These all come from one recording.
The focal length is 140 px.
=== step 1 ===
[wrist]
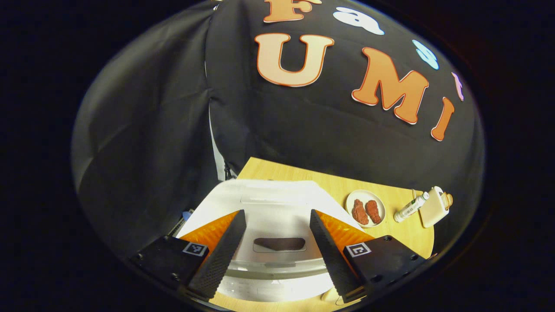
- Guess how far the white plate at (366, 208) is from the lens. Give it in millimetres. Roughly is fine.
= 448
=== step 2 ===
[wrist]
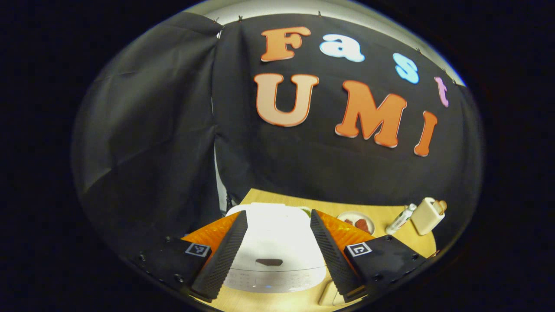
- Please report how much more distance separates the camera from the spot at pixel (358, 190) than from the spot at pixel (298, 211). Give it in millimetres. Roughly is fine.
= 283
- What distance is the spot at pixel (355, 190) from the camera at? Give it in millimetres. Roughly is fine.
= 688
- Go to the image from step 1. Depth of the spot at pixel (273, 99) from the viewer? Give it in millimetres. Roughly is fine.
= 564
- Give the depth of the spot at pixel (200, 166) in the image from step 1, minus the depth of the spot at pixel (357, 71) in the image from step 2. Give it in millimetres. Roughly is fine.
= 324
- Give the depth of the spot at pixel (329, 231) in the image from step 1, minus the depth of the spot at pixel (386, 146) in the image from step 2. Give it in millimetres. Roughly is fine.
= -438
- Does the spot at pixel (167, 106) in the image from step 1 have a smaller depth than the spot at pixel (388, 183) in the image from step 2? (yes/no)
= Yes
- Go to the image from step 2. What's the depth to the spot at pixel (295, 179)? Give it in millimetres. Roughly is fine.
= 782
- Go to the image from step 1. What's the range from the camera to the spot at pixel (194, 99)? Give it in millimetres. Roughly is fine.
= 548
